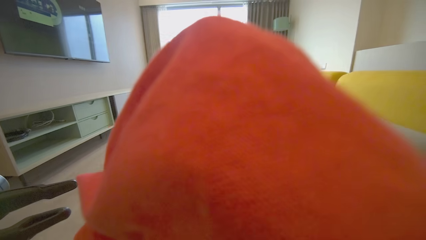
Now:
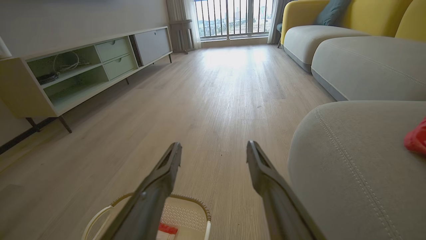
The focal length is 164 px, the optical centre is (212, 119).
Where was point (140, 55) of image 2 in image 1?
[117, 113]
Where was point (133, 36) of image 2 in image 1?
[112, 96]
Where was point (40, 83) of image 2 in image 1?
[8, 141]
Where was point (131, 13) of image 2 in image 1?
[115, 75]
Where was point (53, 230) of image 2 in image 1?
out of view
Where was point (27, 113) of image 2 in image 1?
out of view
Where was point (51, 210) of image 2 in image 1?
out of view
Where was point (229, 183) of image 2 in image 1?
out of view
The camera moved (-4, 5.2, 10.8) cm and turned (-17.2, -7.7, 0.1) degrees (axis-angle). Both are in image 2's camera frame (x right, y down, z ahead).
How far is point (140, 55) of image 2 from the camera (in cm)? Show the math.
Same point in image 1: (117, 113)
Lens distortion: small
Without the rotation = (117, 113) rotated by (17.2, 7.7, -0.1) degrees = (140, 64)
Disparity in y = 64 - 55 = 9 px, too small to triangulate
Depth ~ 179.5 cm
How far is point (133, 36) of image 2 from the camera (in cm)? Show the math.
Same point in image 1: (112, 96)
Lens distortion: small
Without the rotation = (112, 96) rotated by (17.2, 7.7, -0.1) degrees = (133, 46)
Disparity in y = 46 - 36 = 10 px
Pixels from centre = 46 - 119 = -73 px
Depth = (focal length * move down - pixels from centre * move ahead) / disparity = (164 * 5.2 - (-73) * 10.8) / 10 = (852.8 - (-788.4)) / 10 = 1641.2 / 10 = 164.1 cm
